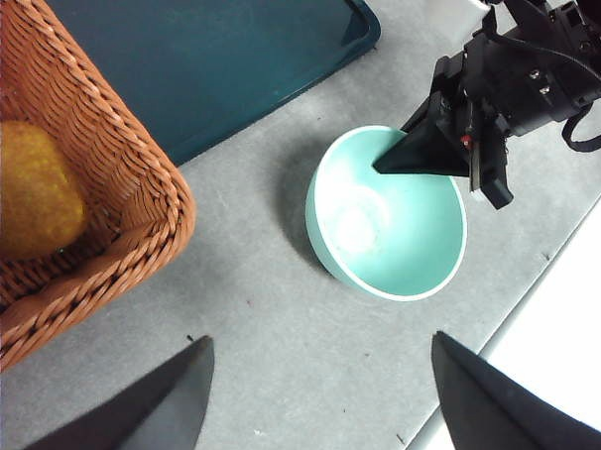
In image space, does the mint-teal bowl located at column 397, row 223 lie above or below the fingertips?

above

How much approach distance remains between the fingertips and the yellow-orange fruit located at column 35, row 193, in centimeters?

11.0

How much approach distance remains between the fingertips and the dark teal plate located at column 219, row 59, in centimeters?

26.4

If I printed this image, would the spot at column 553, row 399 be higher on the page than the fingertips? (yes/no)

no

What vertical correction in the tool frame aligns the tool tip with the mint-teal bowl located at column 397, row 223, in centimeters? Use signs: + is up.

-4.5

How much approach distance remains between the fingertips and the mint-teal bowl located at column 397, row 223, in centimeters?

24.1

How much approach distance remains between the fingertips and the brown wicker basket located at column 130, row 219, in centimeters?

14.5

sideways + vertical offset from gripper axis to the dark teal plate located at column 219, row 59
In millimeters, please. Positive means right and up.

(-81, 78)

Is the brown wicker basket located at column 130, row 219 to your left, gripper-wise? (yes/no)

yes

